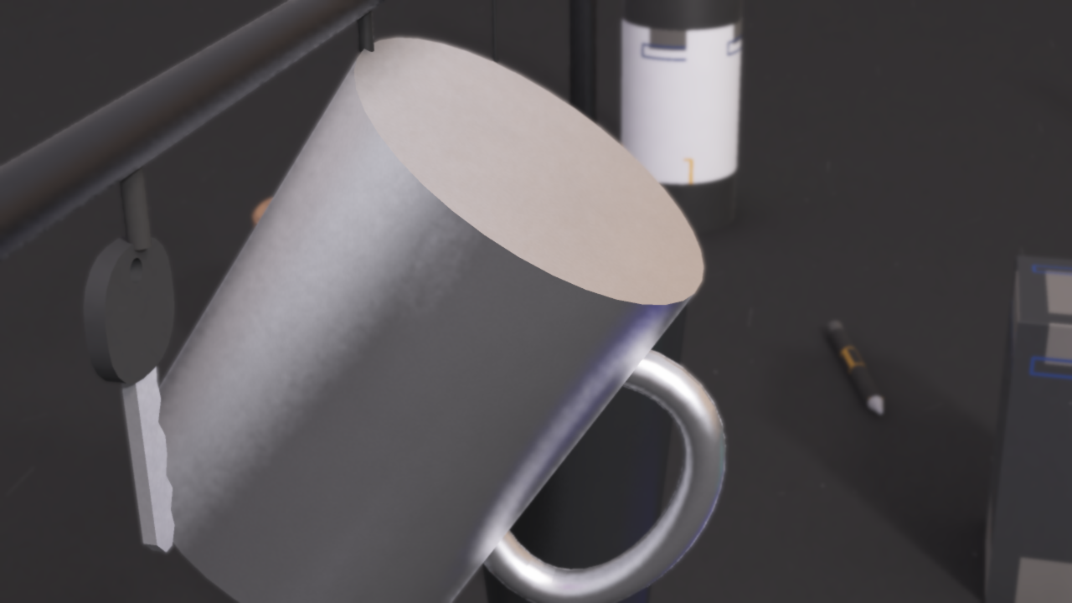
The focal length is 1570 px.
distance from camera to the mug at pixel (x=432, y=347)?
31.3 centimeters
How far away does the surface at (x=669, y=100) sit from the point where this was shot?
114.3 centimeters
I'd like the distance from the camera to the surface at (x=375, y=574).
34.5 centimeters
Depth to the key at pixel (x=131, y=358), please.
24.3 centimeters
What's the depth of the surface at (x=21, y=332) in this frame?
103.0 centimeters
Let me know the depth of the surface at (x=368, y=551).
34.1 centimeters
Estimate how far from the lens the surface at (x=1061, y=546) is.
70.5 centimeters
